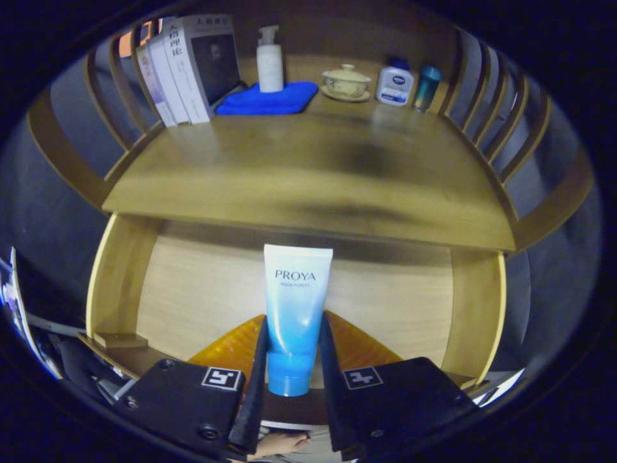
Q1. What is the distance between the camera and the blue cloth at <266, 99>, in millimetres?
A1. 249 millimetres

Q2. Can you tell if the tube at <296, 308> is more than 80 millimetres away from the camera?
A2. Yep

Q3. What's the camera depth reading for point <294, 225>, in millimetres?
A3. 162 millimetres

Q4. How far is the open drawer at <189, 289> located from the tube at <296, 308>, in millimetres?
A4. 206 millimetres

